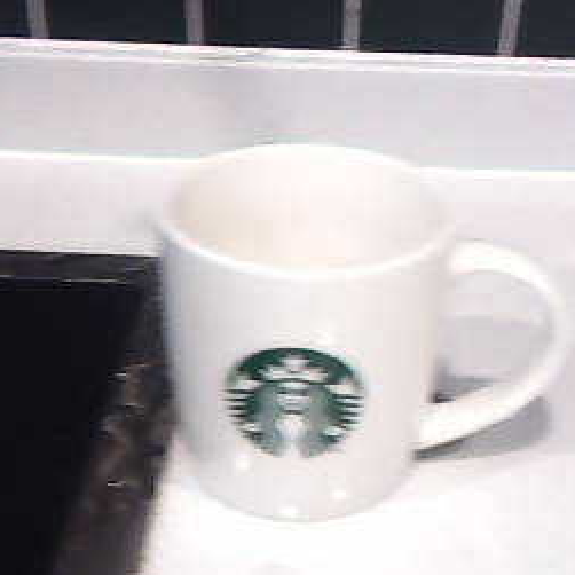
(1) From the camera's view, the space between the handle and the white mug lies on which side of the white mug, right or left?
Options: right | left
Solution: right
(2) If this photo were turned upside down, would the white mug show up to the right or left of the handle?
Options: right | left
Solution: right
